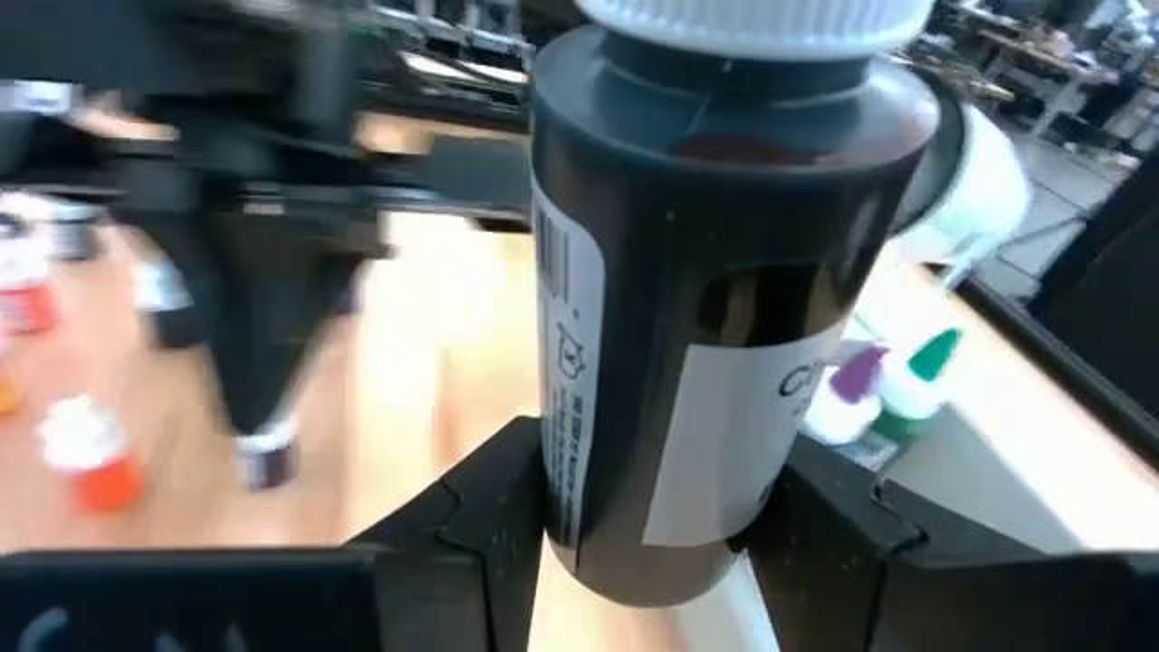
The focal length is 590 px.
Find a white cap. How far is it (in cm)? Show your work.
Location: (779, 29)
Edge pixels: (611, 30), (920, 30)
Span in the image = 920 - 611 = 309 px
Real span ~ 2.5 cm
Distance = focal length * real span / span in the image = 590 * 2.5 / 309 = 4.8 cm
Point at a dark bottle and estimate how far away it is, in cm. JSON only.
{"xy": [730, 133], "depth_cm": 4.7}
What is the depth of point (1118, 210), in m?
2.14
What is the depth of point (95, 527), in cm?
20.6
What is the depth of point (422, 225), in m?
0.41
